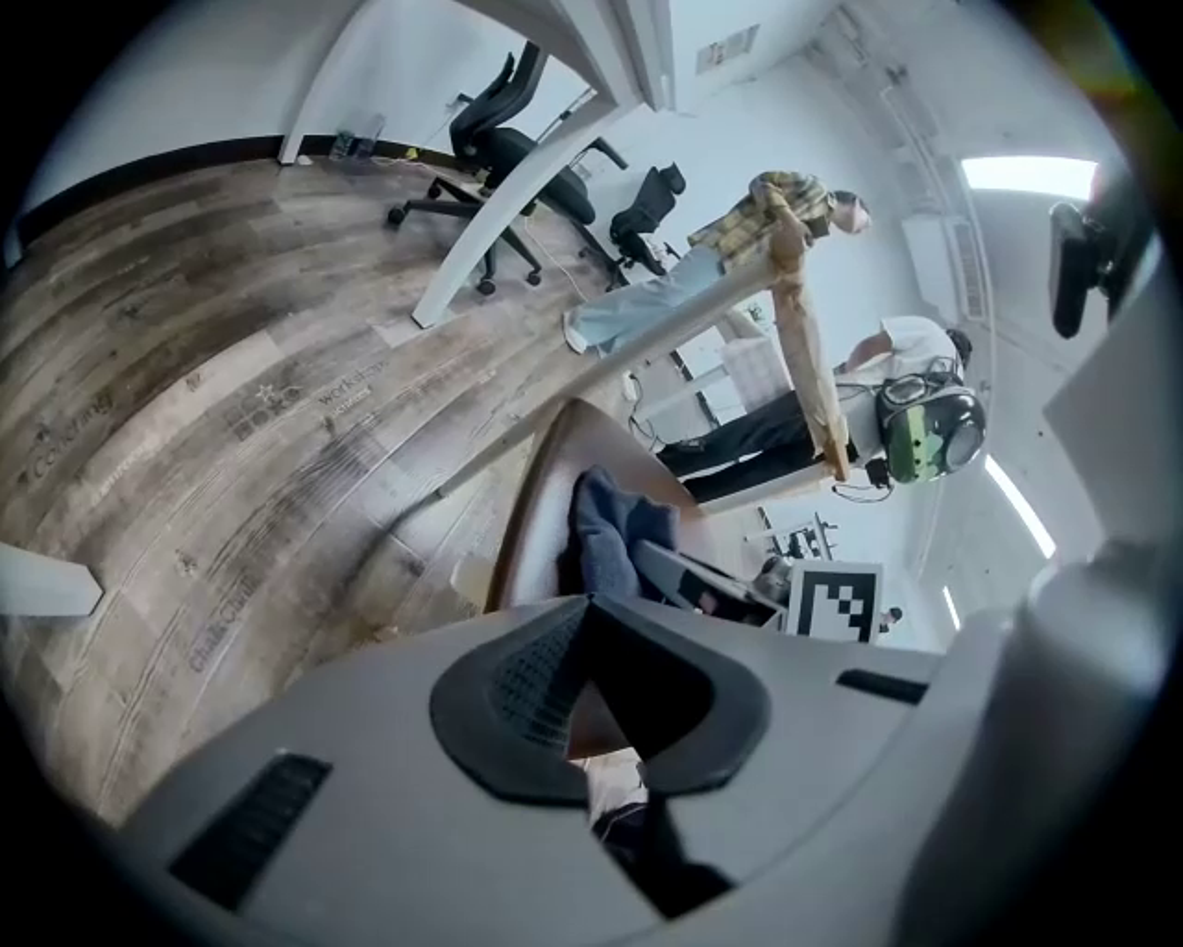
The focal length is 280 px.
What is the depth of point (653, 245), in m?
2.027
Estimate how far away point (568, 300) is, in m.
1.440
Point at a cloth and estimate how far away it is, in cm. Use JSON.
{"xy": [614, 520], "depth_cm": 24.0}
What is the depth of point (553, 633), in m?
0.082
